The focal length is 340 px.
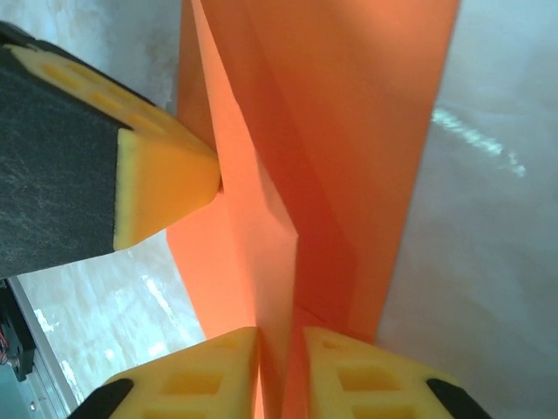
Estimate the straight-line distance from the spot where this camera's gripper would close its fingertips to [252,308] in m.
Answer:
0.016

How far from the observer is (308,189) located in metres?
0.098

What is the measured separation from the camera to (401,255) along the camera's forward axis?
0.084 meters

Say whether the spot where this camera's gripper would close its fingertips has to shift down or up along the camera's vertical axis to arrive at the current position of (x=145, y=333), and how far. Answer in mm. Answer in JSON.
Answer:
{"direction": "down", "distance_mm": 27}

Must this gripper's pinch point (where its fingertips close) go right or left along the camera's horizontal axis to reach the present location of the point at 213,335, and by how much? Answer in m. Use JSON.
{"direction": "left", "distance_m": 0.027}

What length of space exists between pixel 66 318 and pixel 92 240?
8.37 inches

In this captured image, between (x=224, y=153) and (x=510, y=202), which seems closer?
(x=510, y=202)

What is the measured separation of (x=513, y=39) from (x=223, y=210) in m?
0.092

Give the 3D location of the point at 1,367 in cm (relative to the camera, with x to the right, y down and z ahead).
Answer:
(-34.4, 19.0, 42.0)

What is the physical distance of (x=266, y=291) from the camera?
0.312ft

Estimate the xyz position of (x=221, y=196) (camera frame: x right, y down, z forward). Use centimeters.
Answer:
(-2.1, -0.6, 12.1)

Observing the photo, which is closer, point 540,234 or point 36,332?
point 540,234

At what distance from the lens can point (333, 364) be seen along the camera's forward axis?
0.070 meters

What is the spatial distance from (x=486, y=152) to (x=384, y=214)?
26 millimetres

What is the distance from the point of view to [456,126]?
72 mm

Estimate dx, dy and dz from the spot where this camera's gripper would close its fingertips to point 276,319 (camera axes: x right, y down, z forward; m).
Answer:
(-0.001, -0.007, -0.003)

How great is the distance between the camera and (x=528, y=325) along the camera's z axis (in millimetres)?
70

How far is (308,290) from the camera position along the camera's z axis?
0.339 ft

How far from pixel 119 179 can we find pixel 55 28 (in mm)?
166

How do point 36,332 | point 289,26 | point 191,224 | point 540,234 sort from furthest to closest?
point 36,332 → point 191,224 → point 289,26 → point 540,234

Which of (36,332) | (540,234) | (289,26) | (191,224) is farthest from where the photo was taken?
(36,332)

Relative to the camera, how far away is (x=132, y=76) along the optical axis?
14.7cm

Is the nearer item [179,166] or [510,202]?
[510,202]

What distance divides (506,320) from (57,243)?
10.4 centimetres

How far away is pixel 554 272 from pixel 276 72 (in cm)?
8.2

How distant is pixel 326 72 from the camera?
3.50 inches

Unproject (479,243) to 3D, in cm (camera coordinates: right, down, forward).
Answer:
(4.3, 0.7, 7.3)
